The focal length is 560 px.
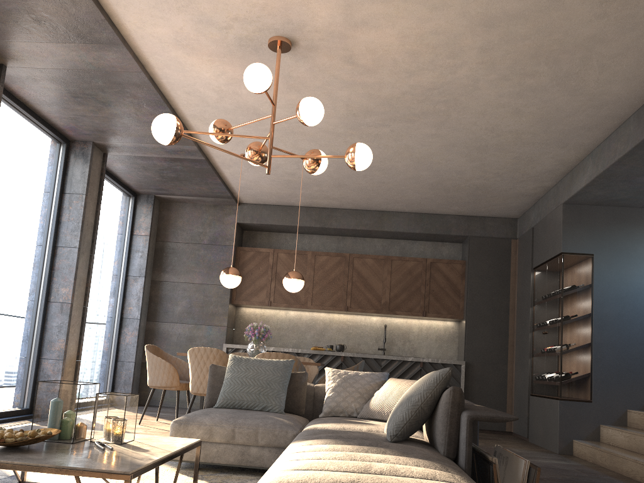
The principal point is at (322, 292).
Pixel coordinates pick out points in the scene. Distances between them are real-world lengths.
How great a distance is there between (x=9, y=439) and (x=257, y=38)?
10.3 ft

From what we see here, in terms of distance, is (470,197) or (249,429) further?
(470,197)

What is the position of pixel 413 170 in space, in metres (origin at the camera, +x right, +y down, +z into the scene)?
(1.06, -1.41, 6.43)

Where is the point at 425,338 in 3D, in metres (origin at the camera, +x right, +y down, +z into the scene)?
(1.55, 0.69, 8.33)

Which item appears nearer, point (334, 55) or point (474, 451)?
point (474, 451)

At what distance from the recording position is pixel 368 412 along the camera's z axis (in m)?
4.00

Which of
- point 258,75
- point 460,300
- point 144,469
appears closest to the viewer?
point 144,469

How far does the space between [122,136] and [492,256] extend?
5114 mm

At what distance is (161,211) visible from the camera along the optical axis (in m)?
8.32

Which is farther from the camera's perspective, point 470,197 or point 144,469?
point 470,197

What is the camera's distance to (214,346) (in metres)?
8.00

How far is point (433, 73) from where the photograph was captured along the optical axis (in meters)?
4.32

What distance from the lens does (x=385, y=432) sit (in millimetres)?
3315

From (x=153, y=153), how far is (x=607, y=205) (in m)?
5.18

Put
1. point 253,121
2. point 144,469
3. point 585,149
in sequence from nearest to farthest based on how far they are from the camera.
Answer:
1. point 144,469
2. point 253,121
3. point 585,149

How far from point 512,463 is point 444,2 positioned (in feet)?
9.12

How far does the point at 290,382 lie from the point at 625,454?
3.10m

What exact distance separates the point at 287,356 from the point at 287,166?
254 centimetres

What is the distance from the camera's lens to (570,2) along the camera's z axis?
3403 millimetres

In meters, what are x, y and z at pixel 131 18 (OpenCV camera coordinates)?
(-1.34, -1.92, 3.90)

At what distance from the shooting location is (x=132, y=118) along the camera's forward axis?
5452 millimetres

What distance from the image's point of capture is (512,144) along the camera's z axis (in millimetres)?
5509

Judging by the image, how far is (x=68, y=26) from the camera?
13.0 ft
